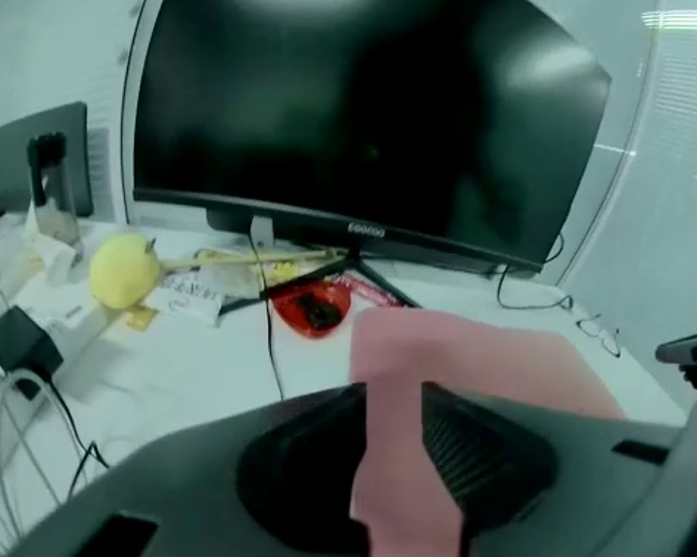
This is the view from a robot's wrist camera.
In three-dimensional space, how far apart are the spot at pixel (579, 313) and the spot at pixel (218, 335)?
82.7 cm
Figure out whether the spot at pixel (579, 313) or the spot at pixel (218, 335) is nearer the camera.
The spot at pixel (218, 335)
Please estimate how far the spot at pixel (398, 230) lies from the spot at pixel (215, 298).
23.2 cm
quick q: the spot at pixel (429, 329) farther from cam than the spot at pixel (436, 361)? Reply YES or NO.
YES
What's the depth of the spot at pixel (215, 298) in this frame?
25.2 cm
